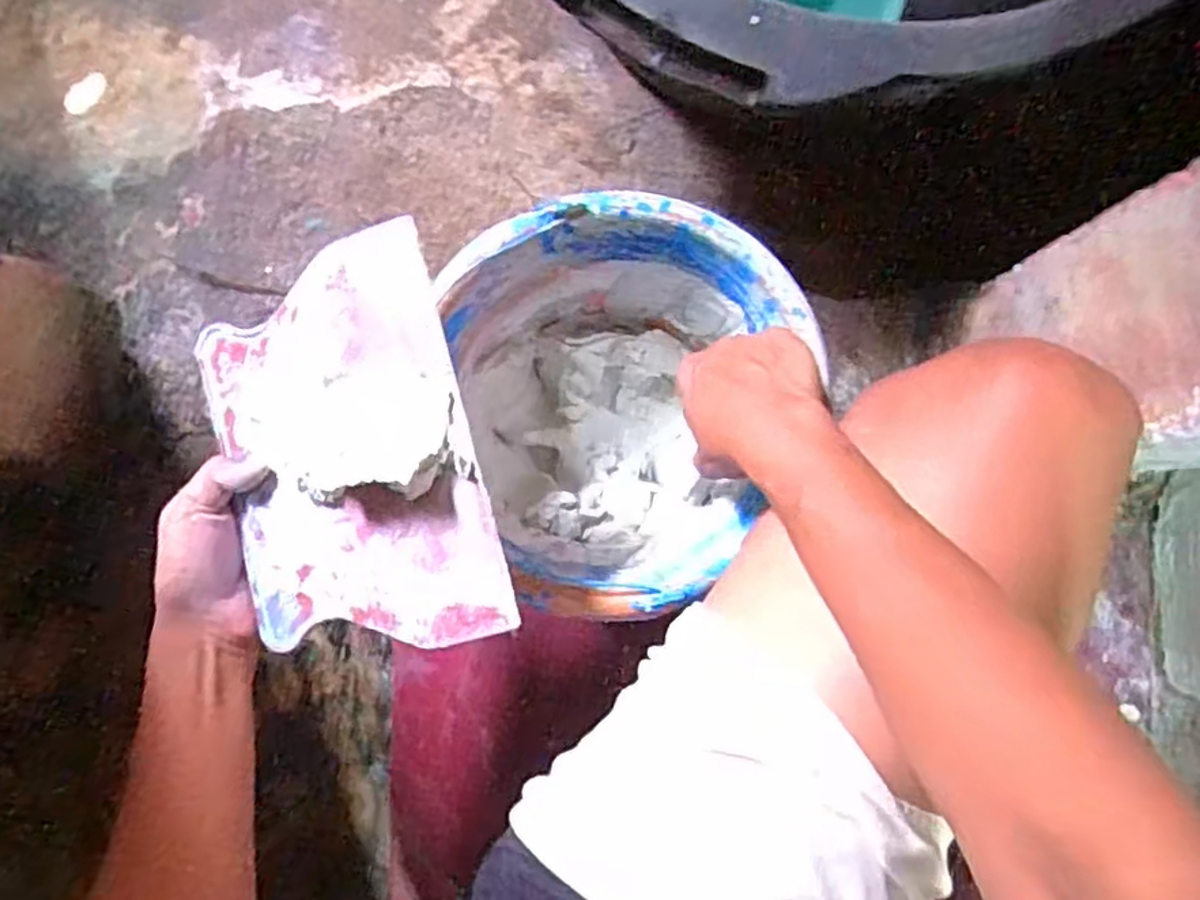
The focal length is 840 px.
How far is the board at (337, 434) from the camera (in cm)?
42.3
